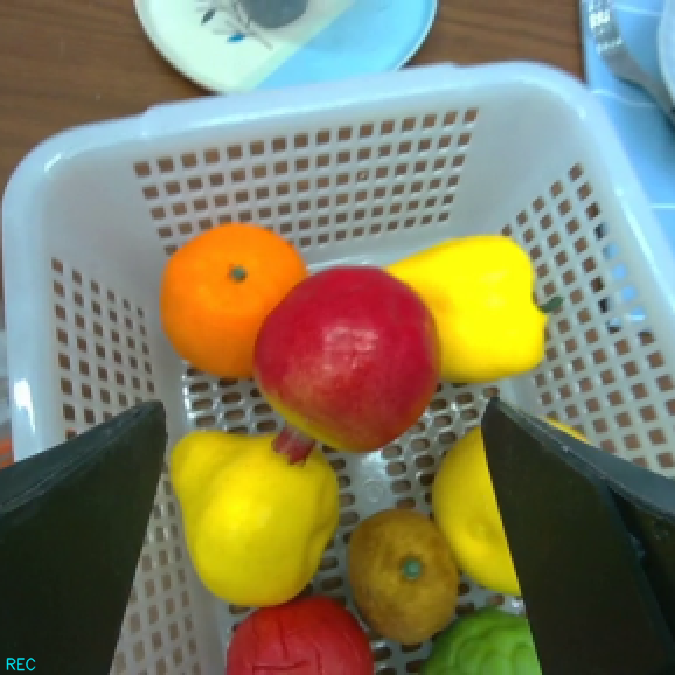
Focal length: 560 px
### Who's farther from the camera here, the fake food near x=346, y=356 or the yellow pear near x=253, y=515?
The yellow pear, by depth.

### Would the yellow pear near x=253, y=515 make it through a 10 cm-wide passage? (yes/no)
yes

